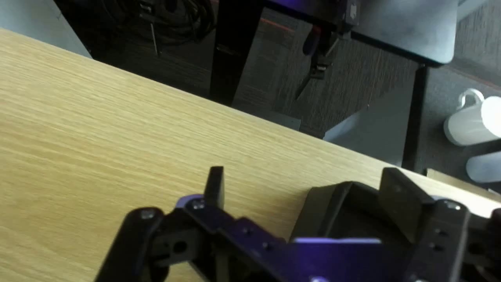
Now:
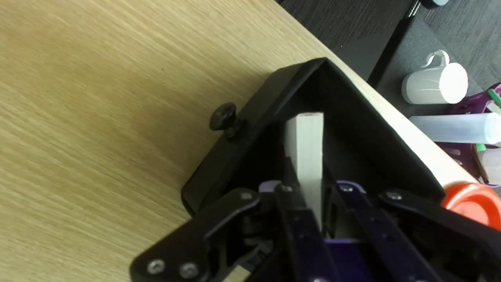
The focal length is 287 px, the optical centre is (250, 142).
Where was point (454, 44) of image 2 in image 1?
[487, 59]
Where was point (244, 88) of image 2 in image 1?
[286, 212]
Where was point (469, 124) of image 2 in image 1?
out of view
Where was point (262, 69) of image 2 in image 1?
[298, 189]
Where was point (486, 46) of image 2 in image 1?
out of view
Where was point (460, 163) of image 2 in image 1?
out of view
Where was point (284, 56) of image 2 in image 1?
[314, 172]
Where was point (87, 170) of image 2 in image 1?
out of view
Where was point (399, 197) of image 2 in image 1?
on the gripper
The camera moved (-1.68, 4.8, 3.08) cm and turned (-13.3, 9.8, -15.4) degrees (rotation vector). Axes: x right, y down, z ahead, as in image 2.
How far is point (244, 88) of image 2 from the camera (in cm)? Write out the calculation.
Match in image 1: (286, 212)
Lens distortion: small
Corrected for the turn = (286, 212) rotated by (13.3, -9.8, 15.4) degrees = (226, 145)
Shift in y = 145 - 88 = 57 px
Pixels from centre = 145 - 142 = 3 px
Depth = (focal length × move down - pixels from centre × move ahead) / shift = (287 × 4.8 - 3 × 3.08) / 57 = (1377.6 - 9.24) / 57 = 1368.36 / 57 = 24.0 cm
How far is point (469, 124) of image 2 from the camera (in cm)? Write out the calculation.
Match in image 1: out of view, so can't triangulate
Estimated depth ≈ 50.3 cm
